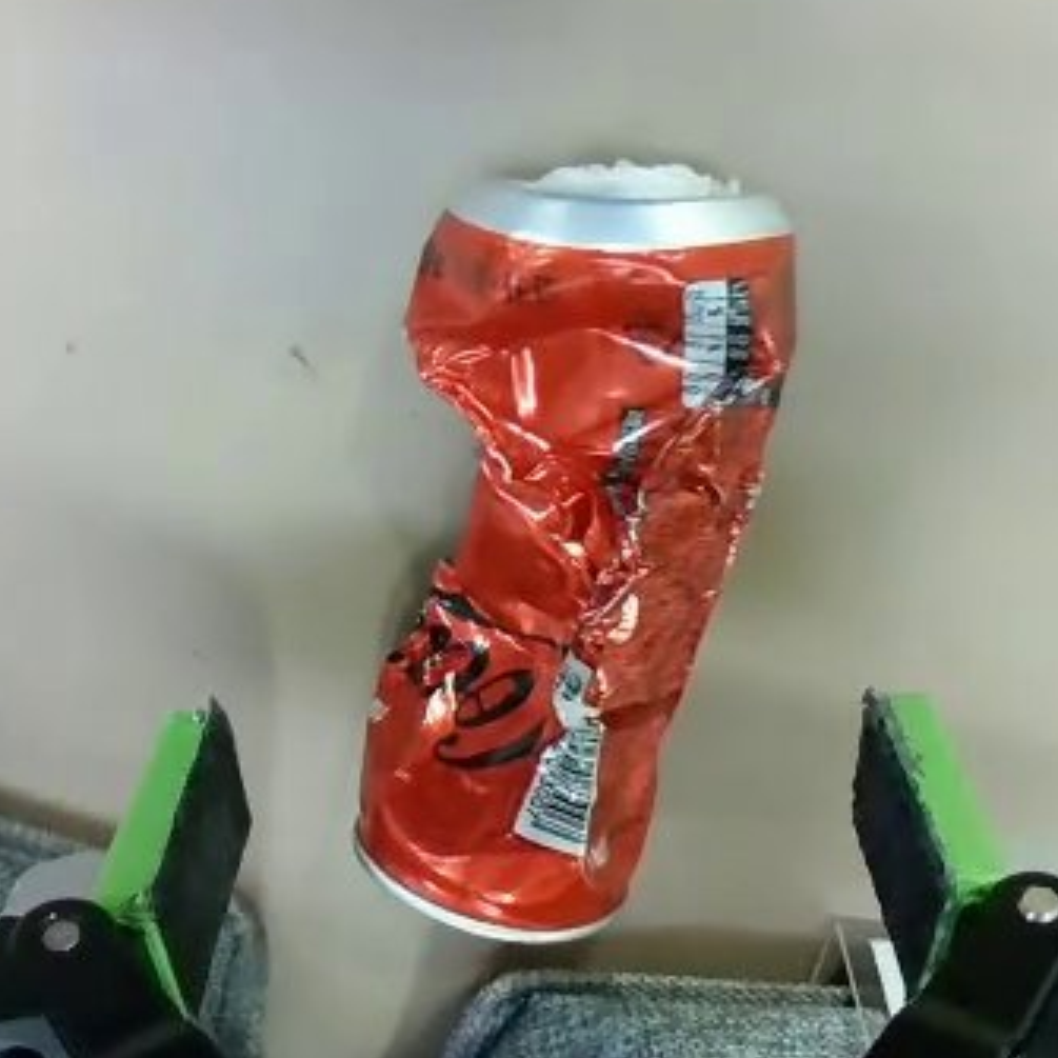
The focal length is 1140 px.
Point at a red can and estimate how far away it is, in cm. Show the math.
Pixel: (585, 566)
Opposite edges: (538, 942), (617, 162)
Size in the image = sqrt((617 - 538)^2 + (942 - 162)^2) = 784 px
Real size ≈ 12.6 cm
Depth = focal length * real size / size in the image = 1140 * 12.6 / 784 = 18.3 cm
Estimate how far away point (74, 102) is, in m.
0.188
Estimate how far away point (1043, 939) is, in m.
0.091
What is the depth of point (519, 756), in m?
0.177
